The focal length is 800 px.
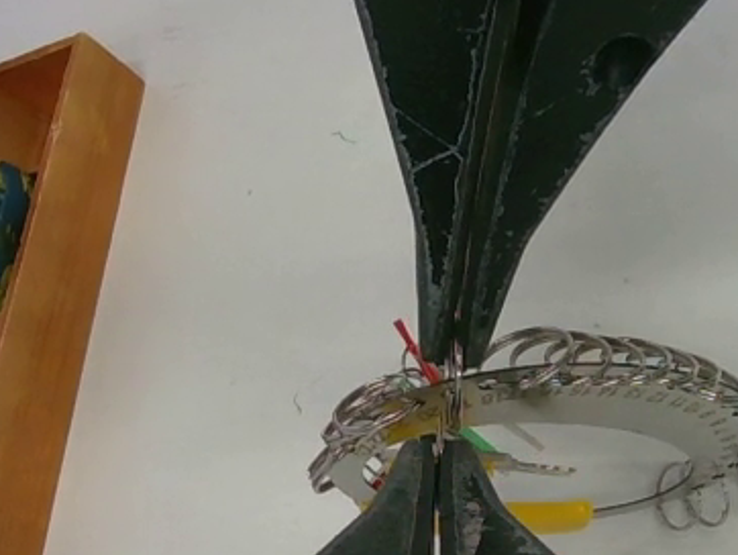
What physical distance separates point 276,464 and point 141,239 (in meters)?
0.171

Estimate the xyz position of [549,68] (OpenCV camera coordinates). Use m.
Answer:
(0.023, -0.027, 0.104)

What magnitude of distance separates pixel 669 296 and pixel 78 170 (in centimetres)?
32.4

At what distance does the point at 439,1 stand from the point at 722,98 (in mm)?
246

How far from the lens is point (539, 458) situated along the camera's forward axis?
0.925 ft

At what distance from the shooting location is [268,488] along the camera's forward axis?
1.120 feet

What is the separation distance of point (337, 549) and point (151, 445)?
0.315 meters

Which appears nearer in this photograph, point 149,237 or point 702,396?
point 702,396

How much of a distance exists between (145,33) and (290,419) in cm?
30.3

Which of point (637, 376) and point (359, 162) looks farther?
point (359, 162)

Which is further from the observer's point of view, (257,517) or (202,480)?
(202,480)

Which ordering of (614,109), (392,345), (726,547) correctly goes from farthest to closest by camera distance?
(392,345)
(726,547)
(614,109)

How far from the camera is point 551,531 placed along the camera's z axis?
0.266 meters

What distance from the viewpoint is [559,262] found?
311 millimetres

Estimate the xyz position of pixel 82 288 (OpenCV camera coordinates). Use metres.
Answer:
(-0.152, 0.007, 0.444)

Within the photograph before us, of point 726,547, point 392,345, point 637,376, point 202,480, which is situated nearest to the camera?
point 637,376

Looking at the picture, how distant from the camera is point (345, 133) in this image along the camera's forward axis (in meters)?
0.403

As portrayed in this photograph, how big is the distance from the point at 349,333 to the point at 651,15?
0.268 m

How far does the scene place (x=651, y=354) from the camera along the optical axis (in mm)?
163

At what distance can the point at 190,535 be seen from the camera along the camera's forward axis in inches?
13.89

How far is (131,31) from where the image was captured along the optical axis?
545 millimetres

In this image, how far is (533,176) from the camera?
0.120 meters

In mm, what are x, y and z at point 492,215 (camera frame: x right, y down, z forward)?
(20, -10, 126)
